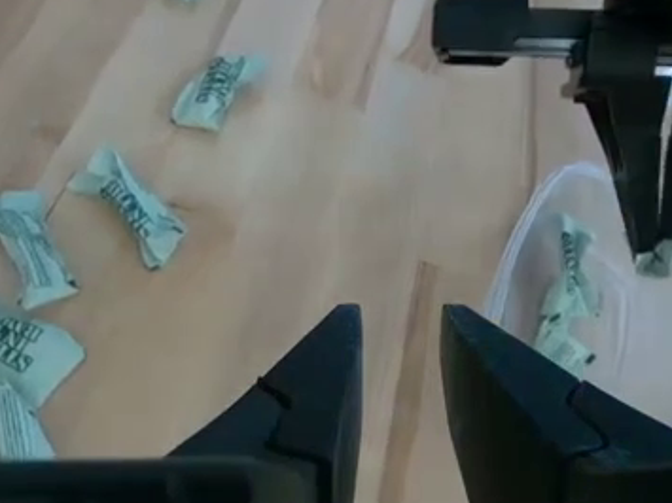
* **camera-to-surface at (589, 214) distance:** 34.2 centimeters.
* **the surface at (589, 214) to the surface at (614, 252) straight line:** 2.5 centimeters.
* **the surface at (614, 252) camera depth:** 33.4 centimeters.
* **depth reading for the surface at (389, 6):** 38.6 centimeters.
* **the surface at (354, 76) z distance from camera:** 35.1 centimeters.
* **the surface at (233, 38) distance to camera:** 34.2 centimeters.
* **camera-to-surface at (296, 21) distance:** 36.0 centimeters.
